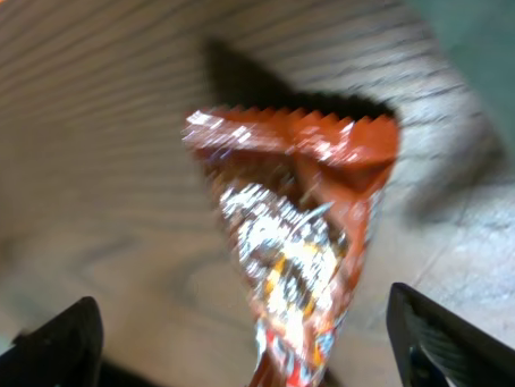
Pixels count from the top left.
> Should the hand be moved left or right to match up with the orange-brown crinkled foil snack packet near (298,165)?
right
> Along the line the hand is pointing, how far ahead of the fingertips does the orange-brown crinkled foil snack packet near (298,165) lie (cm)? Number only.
1.6
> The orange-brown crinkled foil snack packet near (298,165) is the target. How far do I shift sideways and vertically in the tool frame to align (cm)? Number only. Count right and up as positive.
1.6, 3.7
